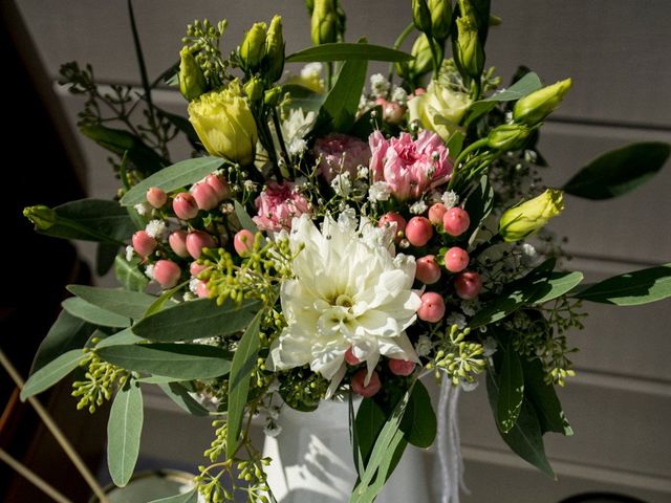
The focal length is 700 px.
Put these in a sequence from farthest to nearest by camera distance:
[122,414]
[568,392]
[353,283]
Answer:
[568,392] > [122,414] > [353,283]

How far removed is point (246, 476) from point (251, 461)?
0.04ft

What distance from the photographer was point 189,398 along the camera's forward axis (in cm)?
55

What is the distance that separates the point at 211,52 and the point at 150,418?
32.5 inches

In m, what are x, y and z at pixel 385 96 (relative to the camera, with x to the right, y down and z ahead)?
(0.04, -0.14, 0.62)

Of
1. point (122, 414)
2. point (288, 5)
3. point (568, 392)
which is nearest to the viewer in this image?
point (122, 414)

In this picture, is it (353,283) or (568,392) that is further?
(568,392)

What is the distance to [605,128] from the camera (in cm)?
78

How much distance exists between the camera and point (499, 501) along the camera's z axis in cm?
109

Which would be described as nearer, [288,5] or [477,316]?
[477,316]

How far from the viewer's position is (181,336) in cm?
44

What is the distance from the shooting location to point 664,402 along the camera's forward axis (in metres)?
0.95

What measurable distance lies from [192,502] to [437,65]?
0.39m

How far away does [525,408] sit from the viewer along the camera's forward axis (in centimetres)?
54

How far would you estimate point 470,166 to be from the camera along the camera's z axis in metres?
0.51

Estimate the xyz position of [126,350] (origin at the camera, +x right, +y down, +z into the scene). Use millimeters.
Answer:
(-142, 67, 474)

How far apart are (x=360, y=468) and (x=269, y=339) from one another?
4.9 inches

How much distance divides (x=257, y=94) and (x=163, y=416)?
0.82 metres

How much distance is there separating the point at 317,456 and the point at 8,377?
0.51 metres

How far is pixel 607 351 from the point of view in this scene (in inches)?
36.6

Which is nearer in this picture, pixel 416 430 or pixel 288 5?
pixel 416 430

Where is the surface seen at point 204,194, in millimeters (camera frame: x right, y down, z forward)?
(-93, -41, 499)

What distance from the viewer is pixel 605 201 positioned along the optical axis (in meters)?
0.83
